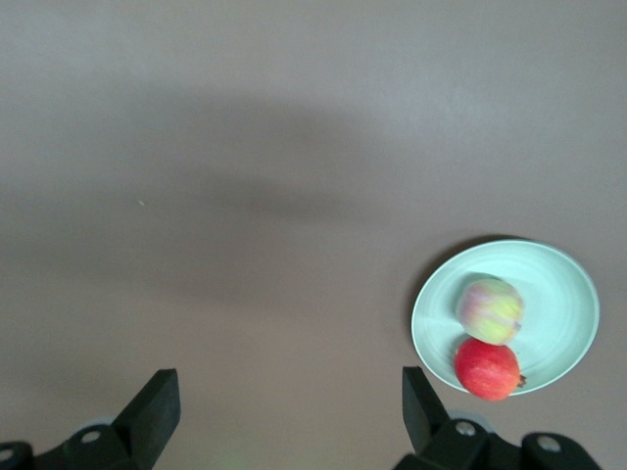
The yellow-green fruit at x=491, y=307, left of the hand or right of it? Easy: right.
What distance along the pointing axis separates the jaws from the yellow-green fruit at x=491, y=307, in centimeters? 25.7 centimeters.
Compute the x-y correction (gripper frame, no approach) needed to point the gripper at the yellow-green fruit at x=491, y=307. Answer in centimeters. It's 21.2 centimeters to the right and 5.2 centimeters down in the gripper's frame.
